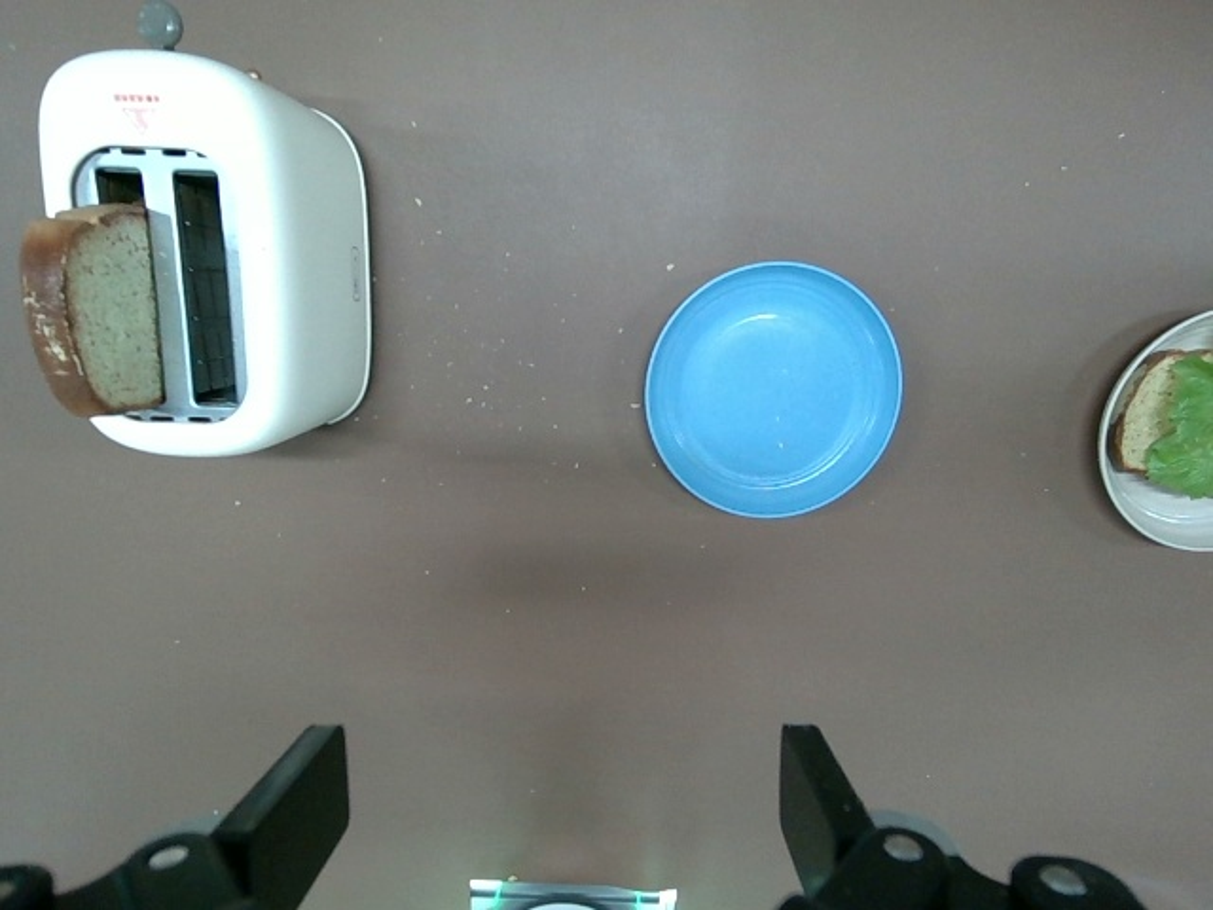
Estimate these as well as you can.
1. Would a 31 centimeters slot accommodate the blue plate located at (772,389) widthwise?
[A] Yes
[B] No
[A] Yes
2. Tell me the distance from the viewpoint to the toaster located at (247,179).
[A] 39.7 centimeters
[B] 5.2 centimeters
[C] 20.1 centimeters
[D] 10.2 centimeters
[A] 39.7 centimeters
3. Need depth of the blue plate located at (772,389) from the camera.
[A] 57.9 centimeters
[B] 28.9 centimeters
[A] 57.9 centimeters
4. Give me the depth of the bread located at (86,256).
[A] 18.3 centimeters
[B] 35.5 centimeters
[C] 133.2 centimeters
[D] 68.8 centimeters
[B] 35.5 centimeters
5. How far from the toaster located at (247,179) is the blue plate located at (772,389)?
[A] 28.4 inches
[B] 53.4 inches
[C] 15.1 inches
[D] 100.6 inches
[C] 15.1 inches
